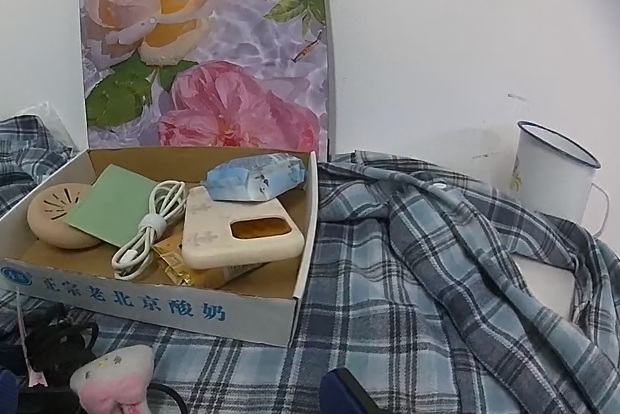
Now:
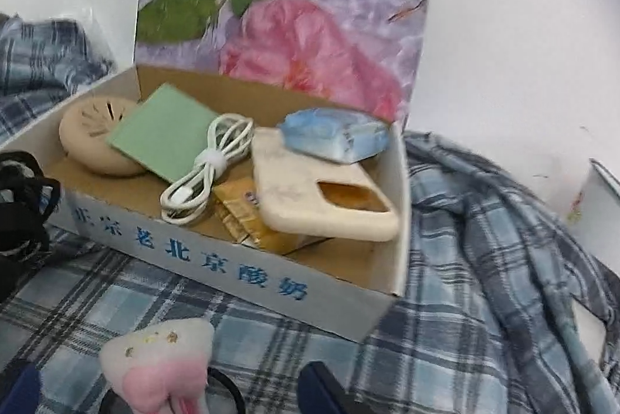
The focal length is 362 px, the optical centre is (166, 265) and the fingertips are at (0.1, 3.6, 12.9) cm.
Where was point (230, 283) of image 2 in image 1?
[167, 317]
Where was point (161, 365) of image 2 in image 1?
[109, 381]
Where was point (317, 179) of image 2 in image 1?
[233, 220]
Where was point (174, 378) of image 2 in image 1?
[118, 389]
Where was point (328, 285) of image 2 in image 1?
[239, 302]
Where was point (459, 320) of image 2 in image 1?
[389, 309]
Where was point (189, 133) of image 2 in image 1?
[134, 203]
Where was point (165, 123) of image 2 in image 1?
[113, 198]
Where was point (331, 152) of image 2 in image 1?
[246, 195]
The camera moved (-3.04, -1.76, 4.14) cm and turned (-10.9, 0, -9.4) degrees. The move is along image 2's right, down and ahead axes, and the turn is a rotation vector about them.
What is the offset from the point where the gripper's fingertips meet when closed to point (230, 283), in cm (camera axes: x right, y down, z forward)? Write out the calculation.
Same point in image 1: (167, 317)
Lens distortion: small
Without the rotation = (167, 317) rotated by (10.9, 0, 9.4) degrees = (164, 248)
Disparity in x = 164 − 230 = -66 px
Pixels from centre = 164 − 166 = -2 px
Depth = (focal length × move right − pixels from centre × move ahead) / disparity = (362 × (-3.04) − (-2) × 4.14) / (-66) = (-1100.48 − (-8.28)) / (-66) = -1092.2 / (-66) = 16.5 cm
Right of the camera = (x − centre x) × depth / focal length = (230 − 166) × 16.5 / 362 = 2.9 cm
Down from the camera = (y − centre y) × depth / focal length = (283 − 265) × 16.5 / 362 = 0.8 cm
Offset = (right, down, depth) − fingertips = (2.9, 0.8, 16.5) − (0.1, 3.6, 12.9) = (2.8, -2.8, 3.6) cm
Would the fingertips close on that exact spot? no
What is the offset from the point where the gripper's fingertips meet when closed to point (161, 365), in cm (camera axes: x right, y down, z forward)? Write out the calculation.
Same point in image 1: (109, 381)
Lens distortion: small
Without the rotation = (109, 381) rotated by (10.9, 0, 9.4) degrees = (99, 299)
Disparity in y = 299 − 365 = -66 px
Pixels from centre = 299 − 265 = 34 px
Depth = (focal length × move down − pixels from centre × move ahead) / disparity = (362 × (-1.76) − 34 × 4.14) / (-66) = (-637.12 − 140.76) / (-66) = -777.88 / (-66) = 11.8 cm
Right of the camera = (x − centre x) × depth / focal length = (161 − 166) × 11.8 / 362 = -0.2 cm
Down from the camera = (y − centre y) × depth / focal length = (365 − 265) × 11.8 / 362 = 3.3 cm
Offset = (right, down, depth) − fingertips = (-0.2, 3.3, 11.8) − (0.1, 3.6, 12.9) = (-0.3, -0.3, -1.1) cm
Would the fingertips close on that exact spot? yes
